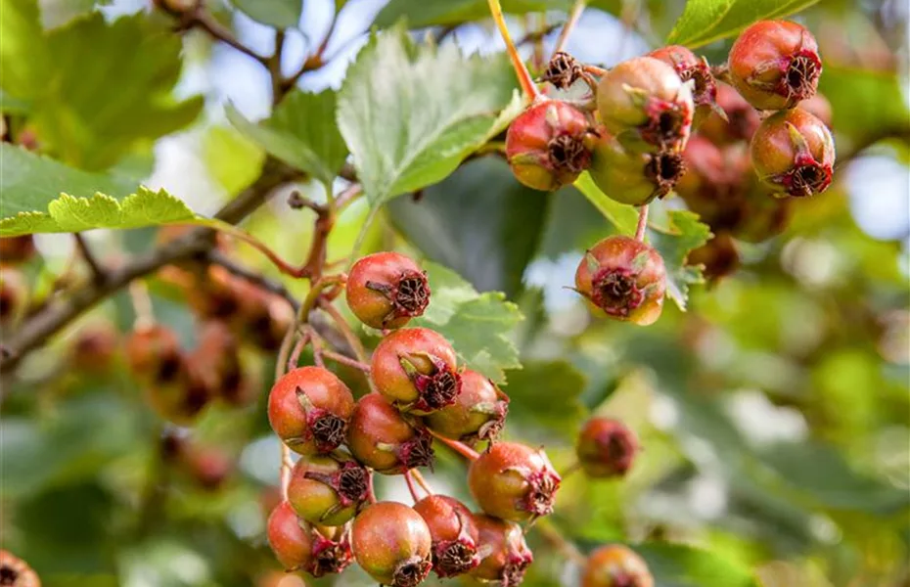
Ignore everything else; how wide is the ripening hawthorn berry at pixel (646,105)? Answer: 13 millimetres
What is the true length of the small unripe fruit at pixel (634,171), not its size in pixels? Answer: 11 millimetres
